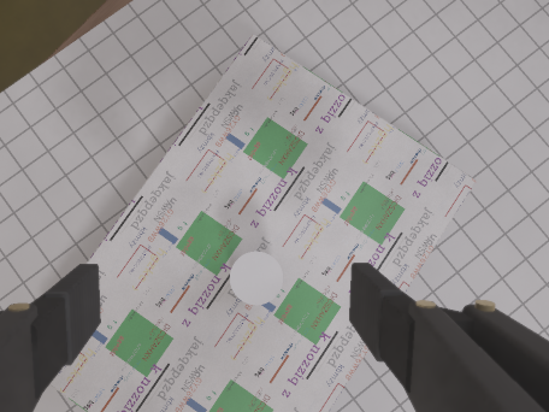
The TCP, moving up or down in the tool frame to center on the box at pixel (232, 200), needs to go 2 cm up.
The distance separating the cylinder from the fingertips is 4 cm.
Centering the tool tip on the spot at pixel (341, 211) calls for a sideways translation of 6 cm to the right.
